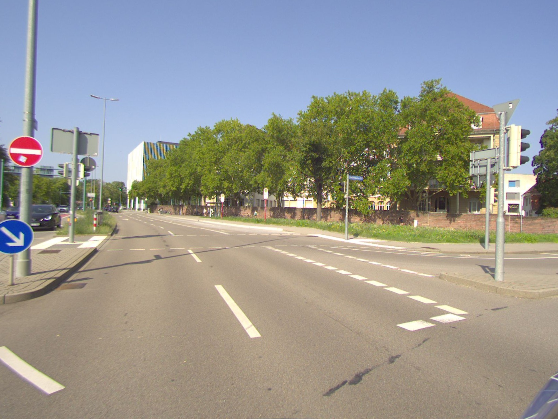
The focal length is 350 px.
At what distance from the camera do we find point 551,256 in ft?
51.1

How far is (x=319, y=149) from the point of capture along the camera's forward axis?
32312 millimetres

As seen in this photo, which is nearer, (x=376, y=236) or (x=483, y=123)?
(x=376, y=236)

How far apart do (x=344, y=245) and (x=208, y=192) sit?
5196cm

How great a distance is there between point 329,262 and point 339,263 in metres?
0.29

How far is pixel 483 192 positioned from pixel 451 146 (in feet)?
25.3

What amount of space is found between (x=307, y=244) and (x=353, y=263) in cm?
504

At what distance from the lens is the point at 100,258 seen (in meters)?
9.90

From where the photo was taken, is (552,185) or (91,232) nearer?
(91,232)

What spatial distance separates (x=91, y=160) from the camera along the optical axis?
14.8 metres

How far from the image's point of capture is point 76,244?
43.2 ft

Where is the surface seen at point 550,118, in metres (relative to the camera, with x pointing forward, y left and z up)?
(53.05, -42.25, 13.52)

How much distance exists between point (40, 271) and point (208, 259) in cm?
408

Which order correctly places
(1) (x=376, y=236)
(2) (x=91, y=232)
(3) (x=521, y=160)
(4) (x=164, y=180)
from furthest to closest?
(4) (x=164, y=180) → (1) (x=376, y=236) → (2) (x=91, y=232) → (3) (x=521, y=160)

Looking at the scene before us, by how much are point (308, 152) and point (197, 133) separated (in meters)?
46.4

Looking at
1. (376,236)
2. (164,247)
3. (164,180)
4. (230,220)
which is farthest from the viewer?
(164,180)

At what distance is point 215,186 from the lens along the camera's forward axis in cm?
5960

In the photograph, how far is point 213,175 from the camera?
58.7 metres

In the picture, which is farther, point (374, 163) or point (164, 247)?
point (374, 163)

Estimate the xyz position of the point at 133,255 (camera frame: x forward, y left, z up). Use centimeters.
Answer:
(1055, 440, -134)

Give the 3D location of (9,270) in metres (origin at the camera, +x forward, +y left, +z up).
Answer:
(7.48, 5.74, -1.25)

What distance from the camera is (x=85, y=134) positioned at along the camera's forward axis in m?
14.7

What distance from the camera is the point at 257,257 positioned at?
418 inches
